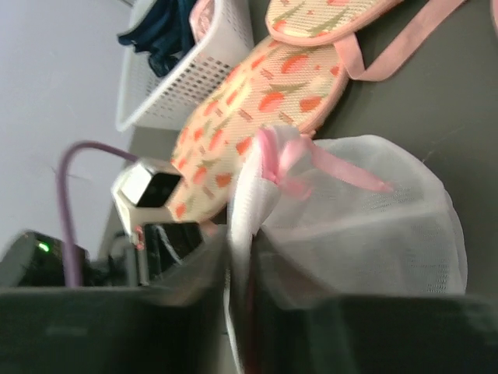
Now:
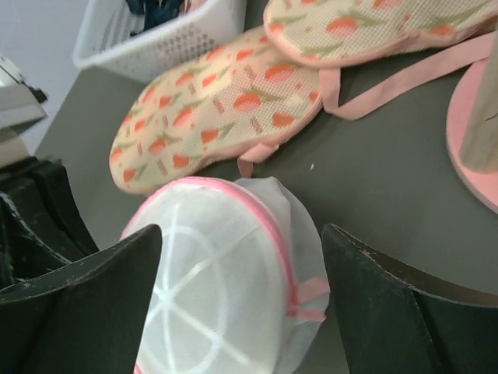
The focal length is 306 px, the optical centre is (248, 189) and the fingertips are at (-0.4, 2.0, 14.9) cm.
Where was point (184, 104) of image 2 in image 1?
[215, 128]
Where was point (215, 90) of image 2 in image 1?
[239, 103]
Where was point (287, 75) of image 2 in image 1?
[303, 62]
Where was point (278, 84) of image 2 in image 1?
[297, 74]
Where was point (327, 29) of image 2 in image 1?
[327, 4]
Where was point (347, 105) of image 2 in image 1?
[374, 65]
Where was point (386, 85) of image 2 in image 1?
[410, 29]
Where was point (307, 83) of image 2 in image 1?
[325, 62]
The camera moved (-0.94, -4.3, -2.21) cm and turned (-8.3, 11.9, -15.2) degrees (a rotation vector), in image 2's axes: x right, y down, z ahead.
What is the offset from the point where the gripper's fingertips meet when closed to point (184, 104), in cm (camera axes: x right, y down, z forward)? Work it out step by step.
In image 1: (215, 128)
Lens distortion: small
Without the rotation = (215, 128) rotated by (8.3, -11.9, 15.2) degrees = (171, 61)
Disparity in y = 61 - 104 = -43 px
Pixels from centre = 61 - 189 = -128 px
Depth = (focal length · move down - pixels from centre · move ahead) / disparity = (306 · (-4.3) - (-128) · (-2.21)) / (-43) = (-1315.8 - 282.88) / (-43) = -1598.68 / (-43) = 37.2 cm
Right of the camera = (x - centre x) · depth / focal length = (184 - 248) · 37.2 / 306 = -7.8 cm
Down from the camera = (y - centre y) · depth / focal length = (104 - 189) · 37.2 / 306 = -10.3 cm
From the fingertips = (right, down, depth) - fingertips = (-7.8, -10.3, 37.2) - (-0.4, 2.0, 14.9) = (-7.4, -12.3, 22.3) cm
Between the fingers? no
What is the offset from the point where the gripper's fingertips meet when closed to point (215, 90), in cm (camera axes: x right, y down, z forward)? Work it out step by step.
In image 1: (239, 103)
Lens distortion: small
Without the rotation = (239, 103) rotated by (8.3, -11.9, 15.2) degrees = (204, 43)
Disparity in y = 43 - 90 = -47 px
Pixels from centre = 43 - 189 = -146 px
Depth = (focal length · move down - pixels from centre · move ahead) / disparity = (306 · (-4.3) - (-146) · (-2.21)) / (-47) = (-1315.8 - 322.66) / (-47) = -1638.46 / (-47) = 34.9 cm
Right of the camera = (x - centre x) · depth / focal length = (215 - 248) · 34.9 / 306 = -3.8 cm
Down from the camera = (y - centre y) · depth / focal length = (90 - 189) · 34.9 / 306 = -11.3 cm
From the fingertips = (right, down, depth) - fingertips = (-3.8, -11.3, 34.9) - (-0.4, 2.0, 14.9) = (-3.4, -13.3, 20.0) cm
Between the fingers? no
